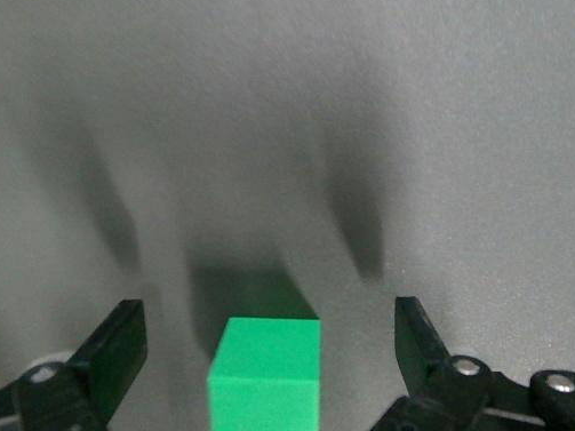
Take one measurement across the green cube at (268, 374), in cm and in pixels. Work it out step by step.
Actual span ≈ 3.4 cm
Opposite edges: (209, 374), (319, 374)
Apparent span = 319 − 209 = 110 px
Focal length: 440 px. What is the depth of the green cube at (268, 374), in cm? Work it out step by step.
Distance = focal length × actual span / apparent span = 440 × 3.4 / 110 = 13.6 cm
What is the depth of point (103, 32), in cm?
14.8
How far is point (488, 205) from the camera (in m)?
0.16
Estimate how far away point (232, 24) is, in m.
0.15
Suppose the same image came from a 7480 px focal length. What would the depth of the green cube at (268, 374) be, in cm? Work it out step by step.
Distance = focal length × actual span / apparent span = 7480 × 3.4 / 110 = 231.2 cm
